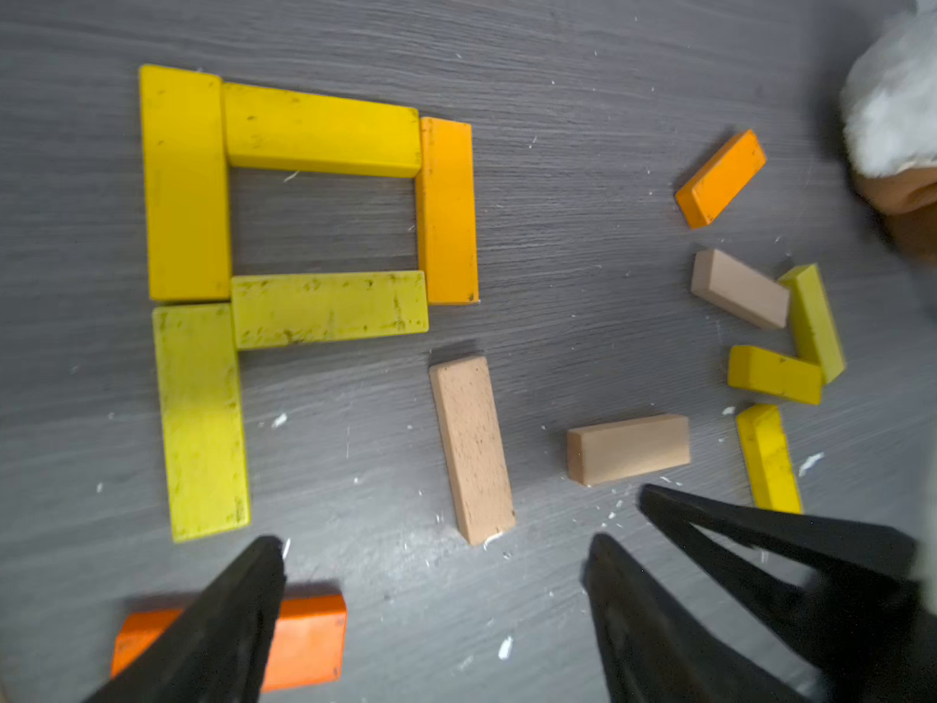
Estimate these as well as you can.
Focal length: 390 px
The long yellow-green wooden plank at (299, 309) — how long is it?
8.8 cm

Test: the long yellow-green wooden plank at (299, 309) width greater than 6 cm? Yes or no?
No

What's the as-the-crow-flies distance from the orange block at (705, 196) to the long yellow-green wooden plank at (299, 309)?
28.7 cm

Quick one: depth of the orange block at (705, 196)?
27.9 cm

Range to the long yellow-green wooden plank at (299, 309)?
17.7 cm

